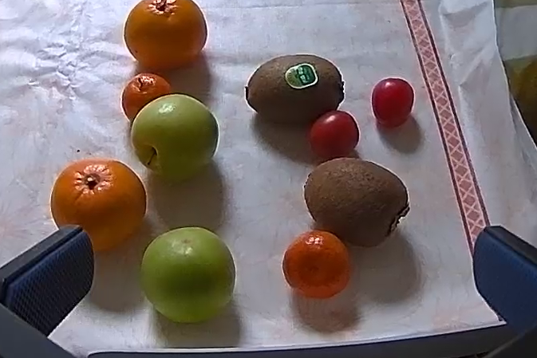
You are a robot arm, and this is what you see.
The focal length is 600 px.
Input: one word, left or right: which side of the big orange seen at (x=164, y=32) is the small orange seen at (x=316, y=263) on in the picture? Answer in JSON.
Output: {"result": "right"}
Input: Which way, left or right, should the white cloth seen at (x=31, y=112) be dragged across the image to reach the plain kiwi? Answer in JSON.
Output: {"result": "right"}
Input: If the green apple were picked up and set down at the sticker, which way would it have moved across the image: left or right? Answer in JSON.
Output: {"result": "right"}
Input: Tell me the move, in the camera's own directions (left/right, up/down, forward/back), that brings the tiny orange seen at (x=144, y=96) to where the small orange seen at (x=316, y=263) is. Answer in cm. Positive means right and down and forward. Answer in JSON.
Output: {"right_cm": 11.1, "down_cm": 9.2, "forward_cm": -7.6}
